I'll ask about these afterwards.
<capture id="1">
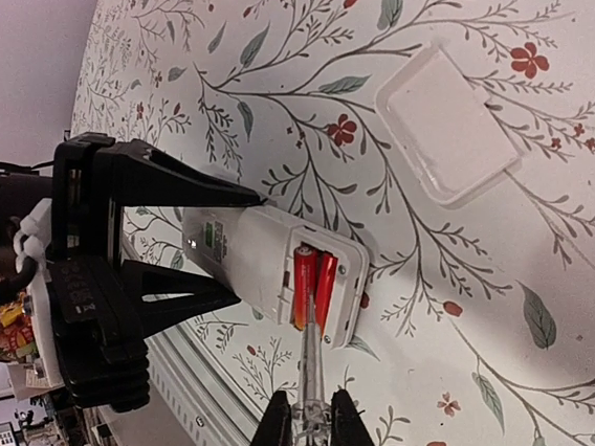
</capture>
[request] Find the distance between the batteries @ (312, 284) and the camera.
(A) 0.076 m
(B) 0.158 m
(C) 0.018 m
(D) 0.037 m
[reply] B
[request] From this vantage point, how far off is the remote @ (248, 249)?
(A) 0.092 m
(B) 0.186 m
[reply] B
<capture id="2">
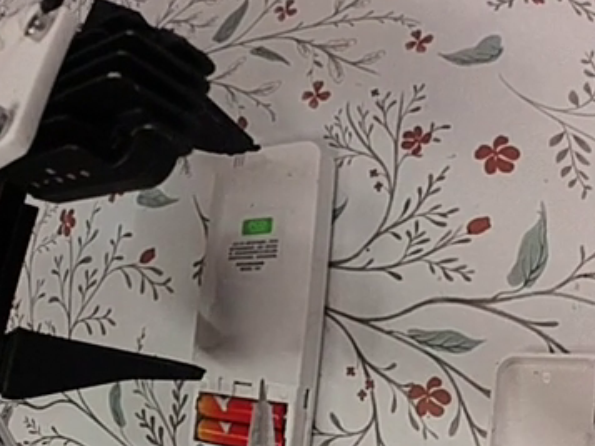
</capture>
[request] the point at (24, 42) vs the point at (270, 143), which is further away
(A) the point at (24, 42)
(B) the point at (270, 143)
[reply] B
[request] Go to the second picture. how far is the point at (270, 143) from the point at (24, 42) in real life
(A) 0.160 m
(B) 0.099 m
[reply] A
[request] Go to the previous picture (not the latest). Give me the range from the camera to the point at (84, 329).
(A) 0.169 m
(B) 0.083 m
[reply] B
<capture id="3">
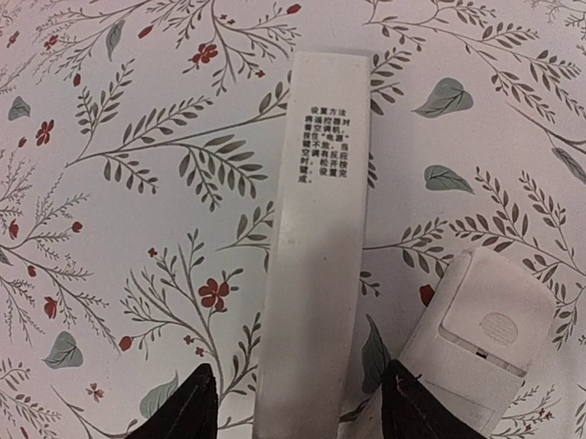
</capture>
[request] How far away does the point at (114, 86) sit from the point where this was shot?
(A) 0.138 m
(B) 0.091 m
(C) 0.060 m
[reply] A
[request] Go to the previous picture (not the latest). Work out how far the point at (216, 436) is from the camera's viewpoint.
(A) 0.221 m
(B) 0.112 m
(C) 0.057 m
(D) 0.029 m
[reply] A
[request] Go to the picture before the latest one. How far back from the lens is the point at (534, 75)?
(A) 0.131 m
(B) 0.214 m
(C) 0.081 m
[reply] B
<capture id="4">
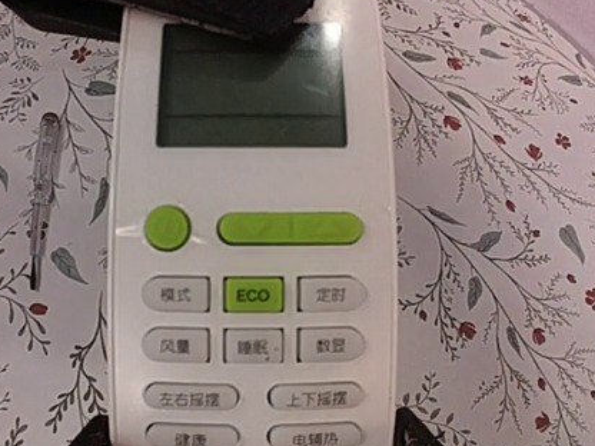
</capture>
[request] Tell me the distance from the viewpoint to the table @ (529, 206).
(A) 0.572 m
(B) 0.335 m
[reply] B
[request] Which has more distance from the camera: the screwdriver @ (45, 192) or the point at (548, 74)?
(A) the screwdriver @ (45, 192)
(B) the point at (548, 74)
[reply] B
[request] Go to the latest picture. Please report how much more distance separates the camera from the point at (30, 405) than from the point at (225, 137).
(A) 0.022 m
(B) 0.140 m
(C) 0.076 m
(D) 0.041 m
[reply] B
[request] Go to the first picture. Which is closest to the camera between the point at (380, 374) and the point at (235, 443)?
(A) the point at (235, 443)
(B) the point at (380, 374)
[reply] B
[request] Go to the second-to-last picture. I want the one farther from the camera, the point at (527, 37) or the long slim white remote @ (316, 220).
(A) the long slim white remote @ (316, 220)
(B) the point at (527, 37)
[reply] B
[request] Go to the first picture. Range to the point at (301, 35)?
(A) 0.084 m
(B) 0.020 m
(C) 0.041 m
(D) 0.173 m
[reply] D
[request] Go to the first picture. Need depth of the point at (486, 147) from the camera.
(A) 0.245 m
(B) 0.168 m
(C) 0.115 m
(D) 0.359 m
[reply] C
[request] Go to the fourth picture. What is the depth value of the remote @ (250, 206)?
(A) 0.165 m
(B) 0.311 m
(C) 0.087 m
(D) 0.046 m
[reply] C
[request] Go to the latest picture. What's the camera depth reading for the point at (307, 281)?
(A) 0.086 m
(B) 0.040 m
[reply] A
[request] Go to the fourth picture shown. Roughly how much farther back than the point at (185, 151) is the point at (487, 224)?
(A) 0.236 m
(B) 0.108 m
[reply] A
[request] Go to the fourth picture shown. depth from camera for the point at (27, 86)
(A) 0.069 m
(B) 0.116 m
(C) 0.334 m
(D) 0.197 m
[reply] C
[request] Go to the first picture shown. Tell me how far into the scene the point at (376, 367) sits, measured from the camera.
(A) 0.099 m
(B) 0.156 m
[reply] B
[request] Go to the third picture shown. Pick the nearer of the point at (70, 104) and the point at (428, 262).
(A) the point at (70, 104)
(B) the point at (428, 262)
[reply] B
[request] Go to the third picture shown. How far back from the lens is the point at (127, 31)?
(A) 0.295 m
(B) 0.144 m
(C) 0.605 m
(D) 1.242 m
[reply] B
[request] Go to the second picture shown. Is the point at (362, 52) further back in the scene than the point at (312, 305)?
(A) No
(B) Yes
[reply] B
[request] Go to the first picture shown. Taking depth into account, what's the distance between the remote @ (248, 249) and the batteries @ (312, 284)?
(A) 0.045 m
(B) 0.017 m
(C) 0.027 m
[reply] A
